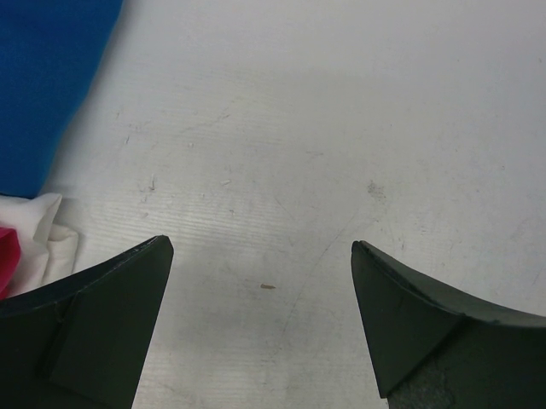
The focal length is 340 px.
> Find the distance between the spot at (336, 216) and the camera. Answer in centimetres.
29.5 centimetres
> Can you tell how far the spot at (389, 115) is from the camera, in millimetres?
315 millimetres
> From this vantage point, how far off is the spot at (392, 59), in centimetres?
32.2 centimetres
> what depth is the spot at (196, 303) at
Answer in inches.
10.5 inches
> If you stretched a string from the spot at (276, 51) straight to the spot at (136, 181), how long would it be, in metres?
0.169 metres
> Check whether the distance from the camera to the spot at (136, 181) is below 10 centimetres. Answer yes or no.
no
